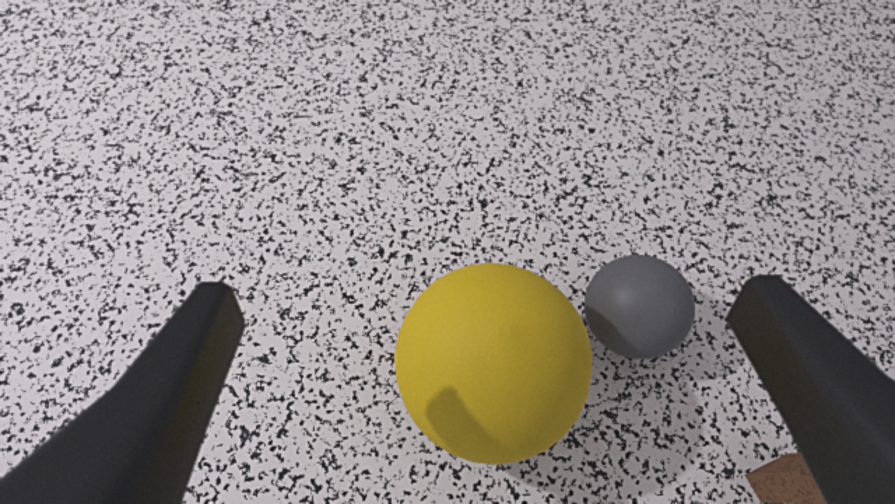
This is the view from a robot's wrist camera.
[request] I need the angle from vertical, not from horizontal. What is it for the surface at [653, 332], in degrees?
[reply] 43
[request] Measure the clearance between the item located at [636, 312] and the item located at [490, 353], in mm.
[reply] 12
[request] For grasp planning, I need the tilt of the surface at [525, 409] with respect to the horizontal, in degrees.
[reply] 38
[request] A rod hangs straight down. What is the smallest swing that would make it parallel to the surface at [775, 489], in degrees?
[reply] 0
